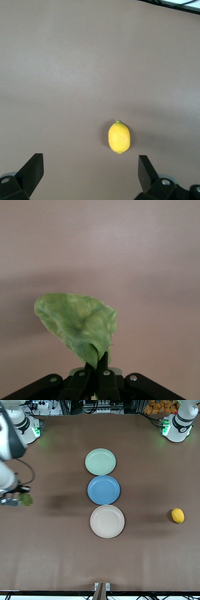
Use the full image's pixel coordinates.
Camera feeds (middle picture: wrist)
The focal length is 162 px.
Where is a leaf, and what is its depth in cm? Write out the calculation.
Location: (78, 325)
Edge pixels: (52, 292), (109, 345)
Span in pixels = √((109 - 52)² + (345 - 292)²) = 78 px
True span ≈ 7.6 cm
Depth = focal length × true span / span in pixels = 162 × 7.6 / 78 = 15.8 cm
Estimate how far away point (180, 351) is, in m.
0.435
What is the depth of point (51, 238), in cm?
31.9
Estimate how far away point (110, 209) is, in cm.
31.9
